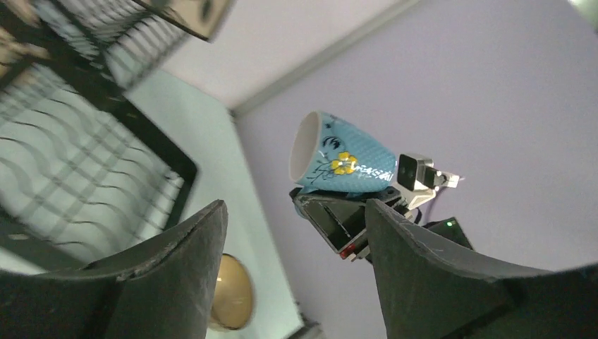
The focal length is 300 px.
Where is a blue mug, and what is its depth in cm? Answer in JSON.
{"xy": [341, 162], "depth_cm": 30.0}
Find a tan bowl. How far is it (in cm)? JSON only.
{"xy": [233, 293], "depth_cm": 55.7}
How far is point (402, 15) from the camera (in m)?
0.889
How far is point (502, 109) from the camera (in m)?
0.753
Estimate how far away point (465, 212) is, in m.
0.753
